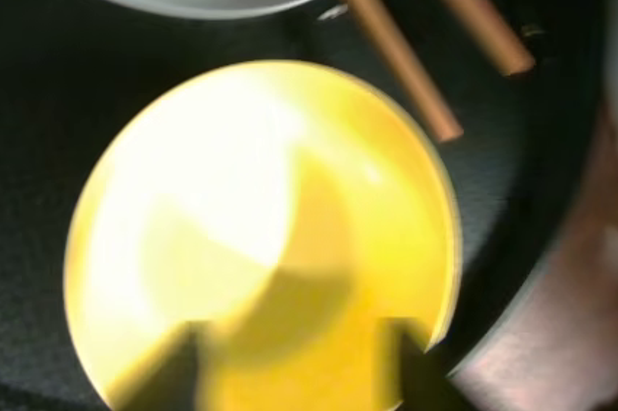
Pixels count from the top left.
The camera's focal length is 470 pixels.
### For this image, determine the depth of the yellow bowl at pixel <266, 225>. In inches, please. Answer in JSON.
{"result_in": 7.1}

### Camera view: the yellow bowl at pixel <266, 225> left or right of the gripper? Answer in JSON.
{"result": "left"}

